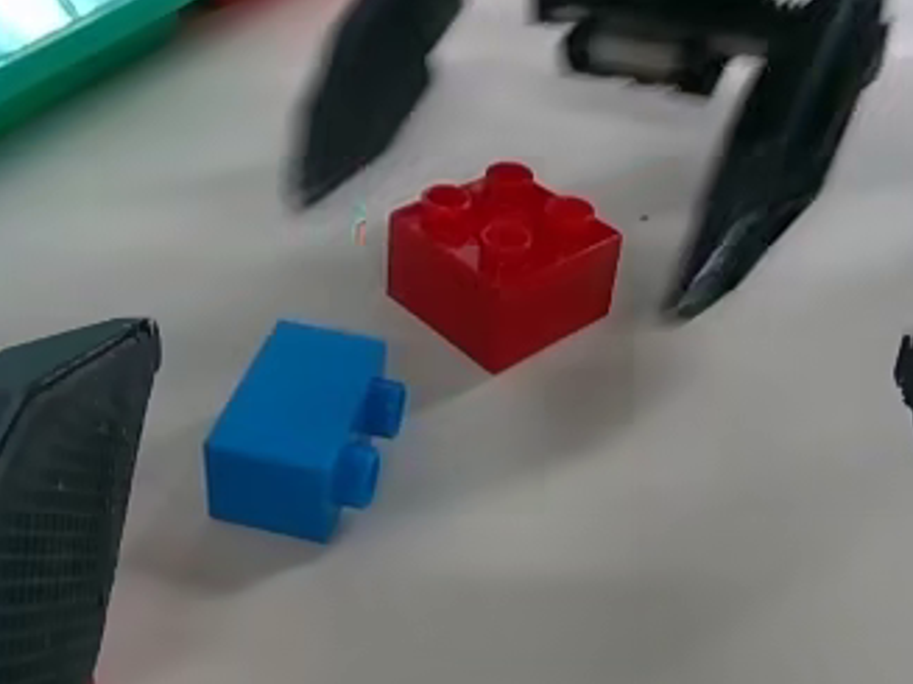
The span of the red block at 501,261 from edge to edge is 3.9 centimeters.
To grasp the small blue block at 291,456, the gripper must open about 2.3 centimeters.
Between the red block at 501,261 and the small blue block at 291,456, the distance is 5.6 centimeters.
